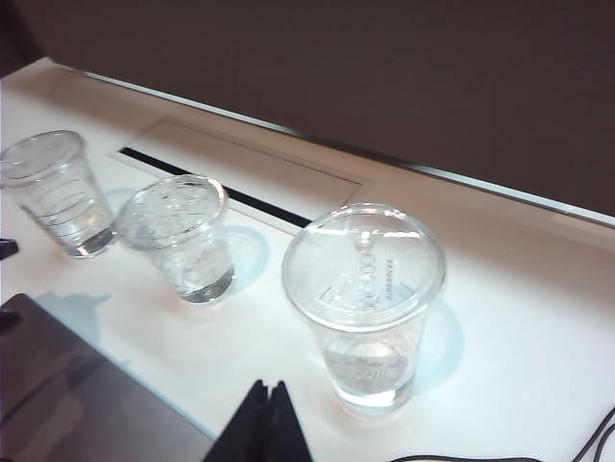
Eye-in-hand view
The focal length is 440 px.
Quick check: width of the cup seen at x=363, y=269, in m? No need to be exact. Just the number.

0.08

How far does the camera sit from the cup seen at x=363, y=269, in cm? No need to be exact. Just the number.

25

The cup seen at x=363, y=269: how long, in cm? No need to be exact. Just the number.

12

